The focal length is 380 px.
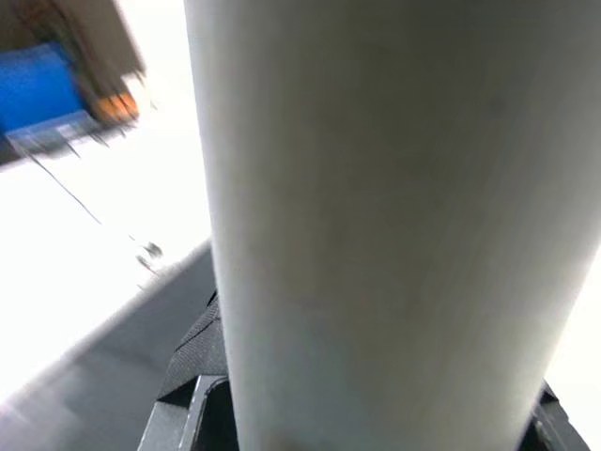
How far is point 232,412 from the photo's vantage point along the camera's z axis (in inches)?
2.58

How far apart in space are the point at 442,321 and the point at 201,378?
0.04m

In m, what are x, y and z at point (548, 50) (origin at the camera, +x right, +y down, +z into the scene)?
(0.021, -0.015, 0.032)

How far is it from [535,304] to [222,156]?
0.135 ft

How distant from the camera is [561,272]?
4.3 cm

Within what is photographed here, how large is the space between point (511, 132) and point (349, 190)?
0.61 inches

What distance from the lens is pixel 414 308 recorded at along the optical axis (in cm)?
4.2

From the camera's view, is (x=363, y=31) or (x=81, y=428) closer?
(x=363, y=31)

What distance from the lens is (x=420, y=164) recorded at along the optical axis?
1.39 inches

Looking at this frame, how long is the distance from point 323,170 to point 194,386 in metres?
0.05

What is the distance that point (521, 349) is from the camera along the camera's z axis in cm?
4.8

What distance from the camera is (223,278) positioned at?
5.4 cm

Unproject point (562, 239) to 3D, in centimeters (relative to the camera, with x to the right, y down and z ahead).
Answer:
(2.8, 0.2, 4.0)

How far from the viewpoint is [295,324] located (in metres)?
0.05

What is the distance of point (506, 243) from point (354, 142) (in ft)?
0.06

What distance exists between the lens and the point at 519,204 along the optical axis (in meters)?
0.04

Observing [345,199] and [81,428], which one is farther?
[81,428]

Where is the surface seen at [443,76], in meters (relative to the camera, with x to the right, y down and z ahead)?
(0.012, -0.013, 0.032)

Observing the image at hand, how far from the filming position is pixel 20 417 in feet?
1.29

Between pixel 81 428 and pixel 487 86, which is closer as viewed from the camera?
pixel 487 86
